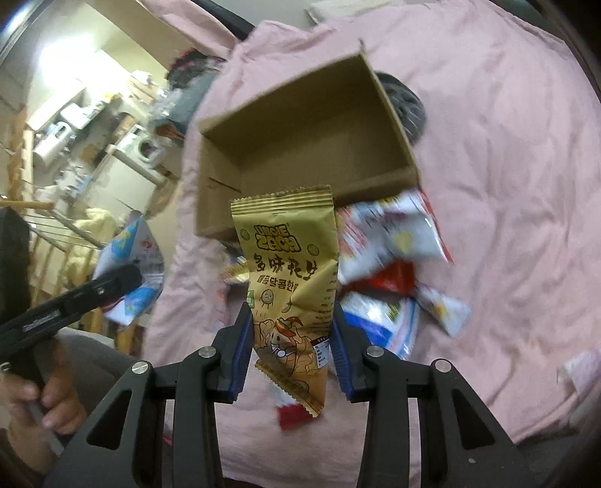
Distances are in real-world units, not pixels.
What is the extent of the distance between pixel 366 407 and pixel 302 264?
6.53 inches

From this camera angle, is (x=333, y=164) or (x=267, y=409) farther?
(x=333, y=164)

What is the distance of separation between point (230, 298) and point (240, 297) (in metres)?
0.019

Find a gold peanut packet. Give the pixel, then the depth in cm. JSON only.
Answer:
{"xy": [291, 278], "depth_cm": 9.7}

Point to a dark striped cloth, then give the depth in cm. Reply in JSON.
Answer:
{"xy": [406, 101], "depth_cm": 26.9}

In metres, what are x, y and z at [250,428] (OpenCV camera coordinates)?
(-0.044, 0.194, 0.194)

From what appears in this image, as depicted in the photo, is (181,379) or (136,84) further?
(136,84)

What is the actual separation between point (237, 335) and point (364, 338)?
0.173 feet

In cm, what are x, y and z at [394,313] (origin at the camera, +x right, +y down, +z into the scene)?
(8.2, 5.0, 16.6)

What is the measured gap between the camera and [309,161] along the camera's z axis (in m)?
0.337

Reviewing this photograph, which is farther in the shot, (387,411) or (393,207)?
(393,207)

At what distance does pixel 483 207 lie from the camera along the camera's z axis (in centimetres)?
19.0

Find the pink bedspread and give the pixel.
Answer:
(507, 188)

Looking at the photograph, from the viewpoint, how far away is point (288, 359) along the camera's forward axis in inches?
3.93

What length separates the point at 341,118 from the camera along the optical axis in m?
0.316

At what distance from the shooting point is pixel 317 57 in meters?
0.640

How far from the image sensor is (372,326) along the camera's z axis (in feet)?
0.530

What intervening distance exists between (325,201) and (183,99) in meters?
0.765

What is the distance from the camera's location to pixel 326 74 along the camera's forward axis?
23.7 cm

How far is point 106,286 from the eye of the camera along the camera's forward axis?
0.128m
